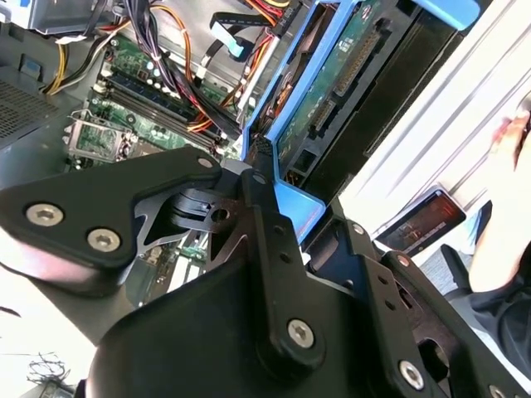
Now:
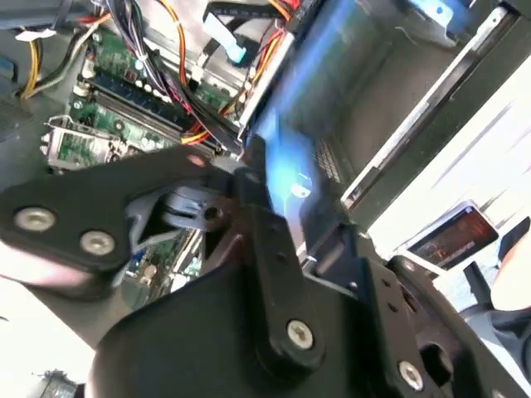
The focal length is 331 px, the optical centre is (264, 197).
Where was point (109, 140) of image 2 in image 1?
[122, 132]
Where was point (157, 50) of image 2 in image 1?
[168, 53]
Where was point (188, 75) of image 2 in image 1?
[193, 75]
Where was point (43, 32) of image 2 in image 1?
[77, 37]
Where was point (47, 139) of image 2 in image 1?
[69, 130]
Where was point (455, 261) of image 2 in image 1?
[429, 240]
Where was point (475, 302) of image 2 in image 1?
[456, 286]
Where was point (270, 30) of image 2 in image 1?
[261, 36]
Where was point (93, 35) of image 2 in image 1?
[111, 41]
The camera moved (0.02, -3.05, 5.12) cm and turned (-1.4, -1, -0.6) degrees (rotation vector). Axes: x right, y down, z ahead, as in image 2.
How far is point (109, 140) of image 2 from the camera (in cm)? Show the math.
Same point in image 1: (122, 132)
Lens distortion: small
Corrected for the turn = (122, 132) rotated by (1.4, 1, 0.6) degrees = (129, 123)
Shift in x = 129 - 109 = 20 px
Pixels from centre = 129 - 264 = -135 px
Depth = (focal length × move right - pixels from centre × move ahead) / shift = (331 × 0.02 - (-135) × 5.12) / 20 = (6.62 - (-691.2)) / 20 = 697.82 / 20 = 34.9 cm
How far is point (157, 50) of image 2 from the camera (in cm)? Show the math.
Same point in image 1: (168, 53)
Lens distortion: small
Corrected for the turn = (168, 53) rotated by (1.4, 1, 0.6) degrees = (175, 43)
Shift in x = 175 - 157 = 18 px
Pixels from centre = 175 - 264 = -89 px
Depth = (focal length × move right - pixels from centre × move ahead) / shift = (331 × 0.02 - (-89) × 5.12) / 18 = (6.62 - (-455.68)) / 18 = 462.3 / 18 = 25.7 cm
